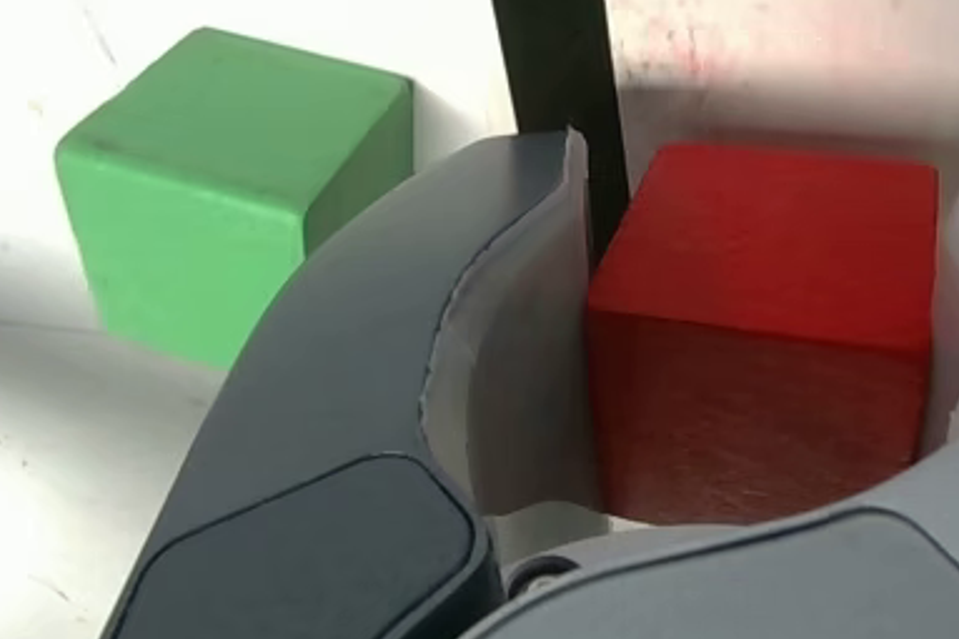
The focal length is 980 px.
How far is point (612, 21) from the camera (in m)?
0.15
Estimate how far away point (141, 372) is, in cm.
24.3
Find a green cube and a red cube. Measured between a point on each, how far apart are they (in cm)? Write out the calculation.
Green cube: pixel (234, 189), depth ≈ 13.8 cm
Red cube: pixel (767, 327), depth ≈ 10.9 cm
Difference across the image ≈ 7.2 cm
Depth difference = 13.8 - 10.9 = 2.9 cm
Total distance = sqrt(difference across the image^2 + depth difference^2) = sqrt(7.2^2 + 2.9^2) = 7.8 cm
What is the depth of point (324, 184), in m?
0.14
